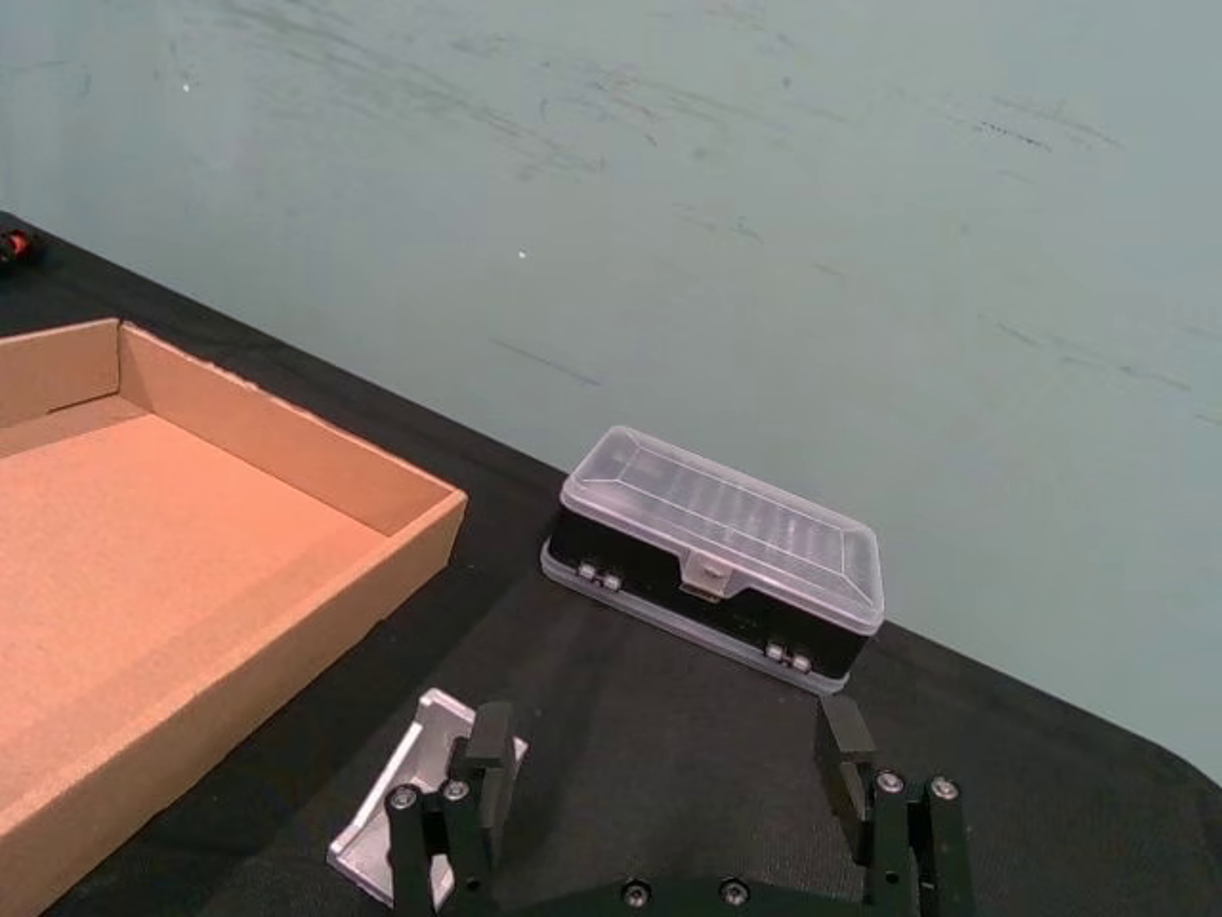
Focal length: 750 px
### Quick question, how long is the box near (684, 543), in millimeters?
151 millimeters

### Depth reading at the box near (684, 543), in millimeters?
335 millimeters

